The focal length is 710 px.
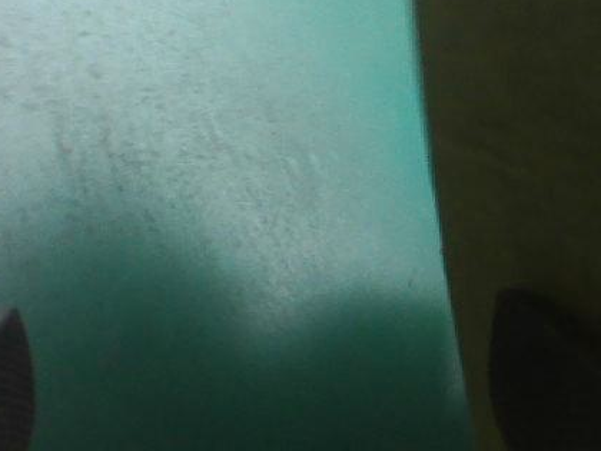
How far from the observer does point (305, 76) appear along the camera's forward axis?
0.494 m

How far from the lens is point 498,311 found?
11.9cm

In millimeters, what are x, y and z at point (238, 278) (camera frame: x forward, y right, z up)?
(379, -33, -28)

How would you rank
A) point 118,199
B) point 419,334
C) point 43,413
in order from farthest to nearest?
point 419,334
point 118,199
point 43,413

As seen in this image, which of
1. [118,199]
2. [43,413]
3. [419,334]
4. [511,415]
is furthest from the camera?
[419,334]

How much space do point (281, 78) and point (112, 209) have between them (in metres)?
0.179

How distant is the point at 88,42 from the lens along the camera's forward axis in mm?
377

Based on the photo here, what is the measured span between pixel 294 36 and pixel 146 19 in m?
0.128

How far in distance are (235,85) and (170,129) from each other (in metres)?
0.069

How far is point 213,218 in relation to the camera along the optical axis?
0.385 meters

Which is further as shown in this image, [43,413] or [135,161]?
[135,161]

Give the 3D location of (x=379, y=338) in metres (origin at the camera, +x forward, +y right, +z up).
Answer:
(0.432, 0.046, -0.066)

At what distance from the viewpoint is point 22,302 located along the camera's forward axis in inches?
11.66

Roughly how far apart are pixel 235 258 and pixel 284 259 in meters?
0.035

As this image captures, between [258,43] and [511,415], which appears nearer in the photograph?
[511,415]

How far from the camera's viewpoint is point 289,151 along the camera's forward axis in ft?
1.476

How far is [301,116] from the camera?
1.549ft

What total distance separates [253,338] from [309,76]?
211 mm

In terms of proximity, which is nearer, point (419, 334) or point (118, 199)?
point (118, 199)

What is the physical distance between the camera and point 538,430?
0.355 feet

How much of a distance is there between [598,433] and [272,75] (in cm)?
40.3

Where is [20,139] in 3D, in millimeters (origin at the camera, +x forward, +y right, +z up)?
(326, -133, 41)

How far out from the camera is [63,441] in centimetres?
28.4
